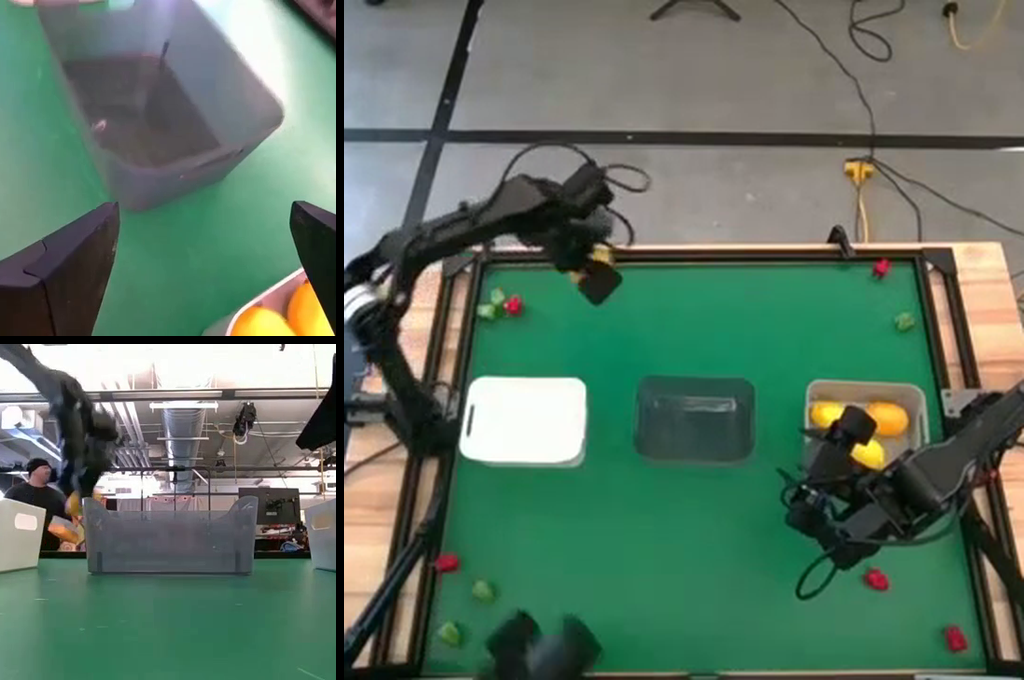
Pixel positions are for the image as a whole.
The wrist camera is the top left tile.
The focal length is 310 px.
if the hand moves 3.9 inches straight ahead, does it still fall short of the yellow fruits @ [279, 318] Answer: No.
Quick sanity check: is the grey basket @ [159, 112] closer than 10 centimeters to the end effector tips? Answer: No.
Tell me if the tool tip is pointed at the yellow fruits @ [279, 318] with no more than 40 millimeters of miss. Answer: No.
